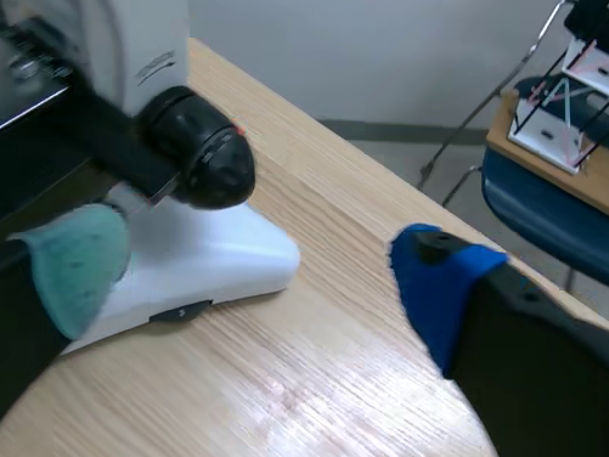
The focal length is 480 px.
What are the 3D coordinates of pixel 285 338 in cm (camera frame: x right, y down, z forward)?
(-1.5, 8.3, 35.8)

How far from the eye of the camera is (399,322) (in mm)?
393

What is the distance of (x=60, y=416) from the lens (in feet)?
0.948

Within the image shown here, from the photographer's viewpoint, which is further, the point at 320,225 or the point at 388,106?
the point at 388,106

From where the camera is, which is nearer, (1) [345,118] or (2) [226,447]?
(2) [226,447]

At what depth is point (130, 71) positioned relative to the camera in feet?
0.715

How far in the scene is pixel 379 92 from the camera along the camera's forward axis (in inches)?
61.99

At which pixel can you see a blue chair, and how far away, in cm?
[578,225], 106.3 cm

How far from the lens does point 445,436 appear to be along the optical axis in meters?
0.349

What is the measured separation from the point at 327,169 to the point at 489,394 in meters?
0.383

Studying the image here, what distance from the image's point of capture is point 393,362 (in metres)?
0.372

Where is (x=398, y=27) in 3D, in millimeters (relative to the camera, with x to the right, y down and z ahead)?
(268, -576, 1362)

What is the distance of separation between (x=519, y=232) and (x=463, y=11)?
699 millimetres

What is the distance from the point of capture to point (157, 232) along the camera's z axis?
1.007 ft

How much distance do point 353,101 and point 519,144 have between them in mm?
621

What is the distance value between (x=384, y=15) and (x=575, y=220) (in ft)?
2.404

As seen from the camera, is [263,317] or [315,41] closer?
[263,317]

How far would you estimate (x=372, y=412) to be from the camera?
0.344 m
